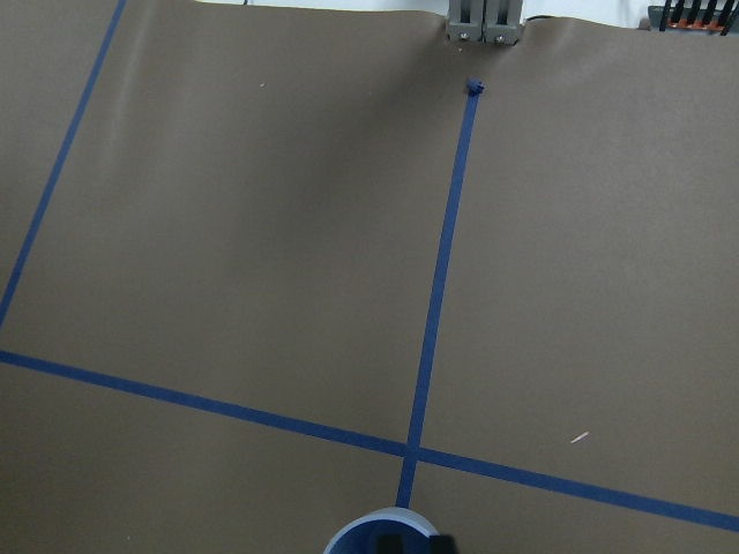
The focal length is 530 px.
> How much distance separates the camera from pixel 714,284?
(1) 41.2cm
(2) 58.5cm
1
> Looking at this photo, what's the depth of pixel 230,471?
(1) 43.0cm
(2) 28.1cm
1
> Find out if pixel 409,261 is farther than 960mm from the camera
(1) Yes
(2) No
2
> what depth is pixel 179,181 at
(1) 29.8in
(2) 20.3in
2
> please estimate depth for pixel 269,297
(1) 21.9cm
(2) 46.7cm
2
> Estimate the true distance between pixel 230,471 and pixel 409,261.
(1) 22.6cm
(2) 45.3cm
1
